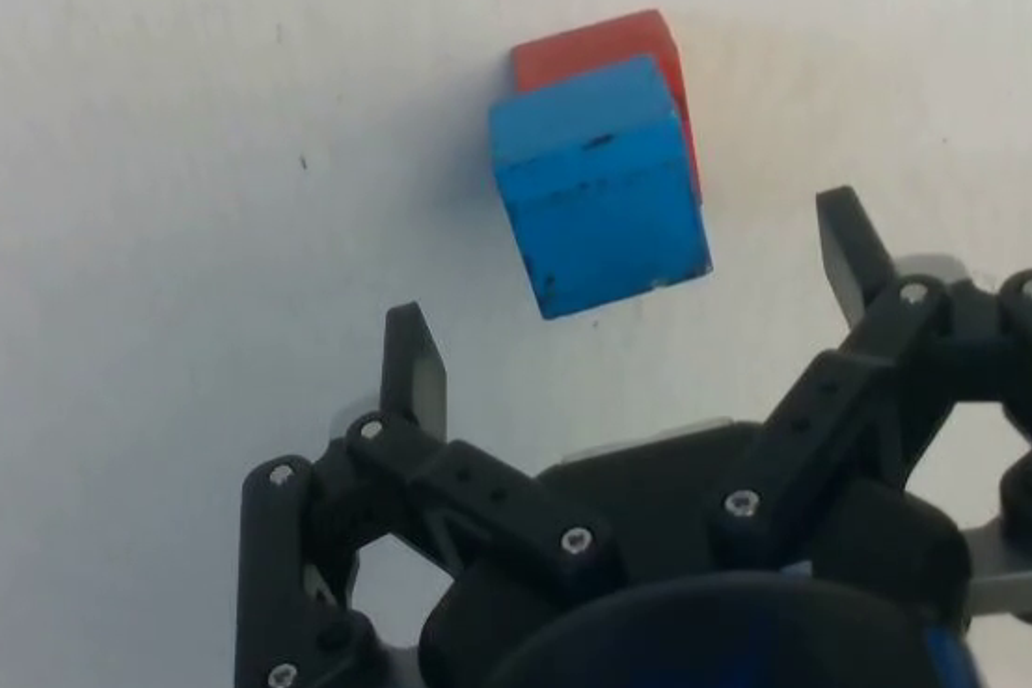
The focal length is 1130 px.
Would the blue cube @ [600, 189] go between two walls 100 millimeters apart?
Yep.

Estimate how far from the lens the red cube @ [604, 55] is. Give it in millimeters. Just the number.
342

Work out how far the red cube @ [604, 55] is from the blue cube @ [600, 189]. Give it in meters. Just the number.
0.069

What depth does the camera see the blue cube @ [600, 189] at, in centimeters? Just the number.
29.6

